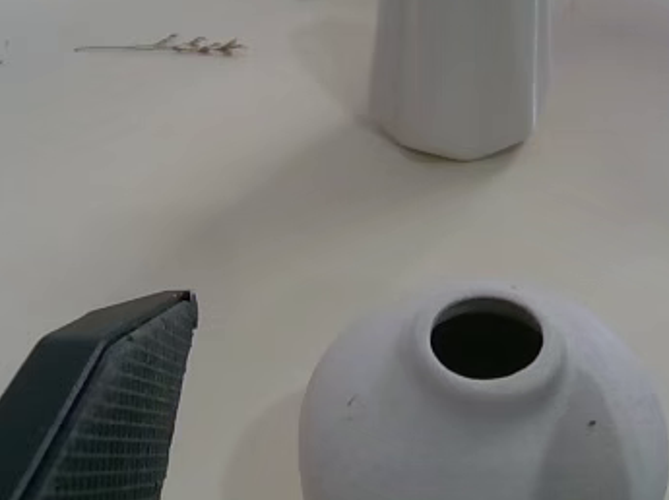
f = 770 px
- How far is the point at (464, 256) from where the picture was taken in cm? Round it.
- 27 centimeters
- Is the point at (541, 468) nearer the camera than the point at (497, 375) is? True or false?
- True
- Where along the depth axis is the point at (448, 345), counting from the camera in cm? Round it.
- 12 centimeters
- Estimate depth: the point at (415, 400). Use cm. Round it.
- 11 centimeters
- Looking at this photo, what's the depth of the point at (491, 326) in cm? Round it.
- 12 centimeters
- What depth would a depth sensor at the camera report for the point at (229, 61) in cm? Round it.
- 38 centimeters
